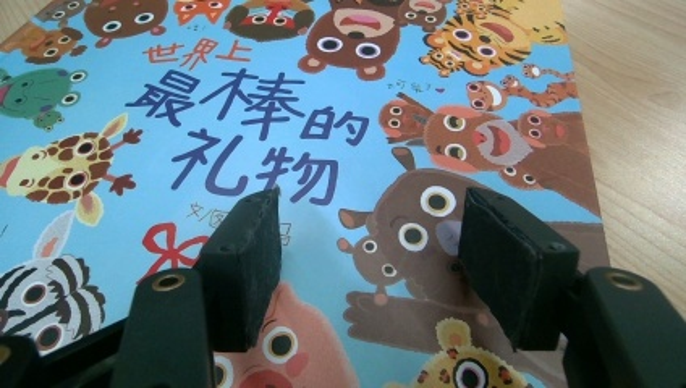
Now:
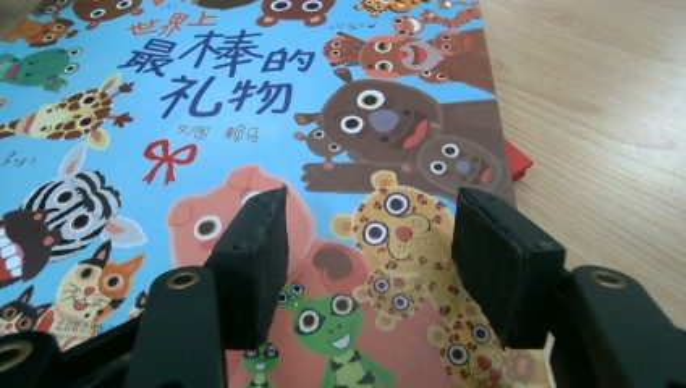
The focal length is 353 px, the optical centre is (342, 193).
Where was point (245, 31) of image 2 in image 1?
[284, 75]
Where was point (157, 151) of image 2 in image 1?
[160, 239]
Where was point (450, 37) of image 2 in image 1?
[539, 121]
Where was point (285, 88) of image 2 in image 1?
[329, 166]
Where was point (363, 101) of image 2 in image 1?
[428, 202]
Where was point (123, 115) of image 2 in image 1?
[124, 177]
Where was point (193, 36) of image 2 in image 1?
[220, 73]
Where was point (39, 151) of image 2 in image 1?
[14, 216]
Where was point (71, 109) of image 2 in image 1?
[63, 158]
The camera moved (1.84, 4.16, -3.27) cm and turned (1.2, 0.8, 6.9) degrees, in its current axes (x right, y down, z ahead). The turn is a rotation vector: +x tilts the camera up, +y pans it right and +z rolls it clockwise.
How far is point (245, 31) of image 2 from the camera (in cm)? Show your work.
In image 1: (284, 75)
Lens distortion: small
Without the rotation = (284, 75) rotated by (-1.2, -0.8, -6.9) degrees = (266, 91)
Disparity in y = 91 - 31 = 60 px
Pixels from centre = 91 - 193 = -102 px
Depth = (focal length * move down - pixels from centre * move ahead) / disparity = (353 * 4.16 - (-102) * (-3.27)) / 60 = (1468.48 - 333.54) / 60 = 1134.94 / 60 = 18.9 cm
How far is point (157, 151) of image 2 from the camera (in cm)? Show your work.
In image 1: (160, 239)
Lens distortion: small
Without the rotation = (160, 239) rotated by (-1.2, -0.8, -6.9) degrees = (160, 269)
Disparity in y = 269 - 151 = 118 px
Pixels from centre = 269 - 193 = 76 px
Depth = (focal length * move down - pixels from centre * move ahead) / disparity = (353 * 4.16 - 76 * (-3.27)) / 118 = (1468.48 - (-248.52)) / 118 = 1717 / 118 = 14.6 cm
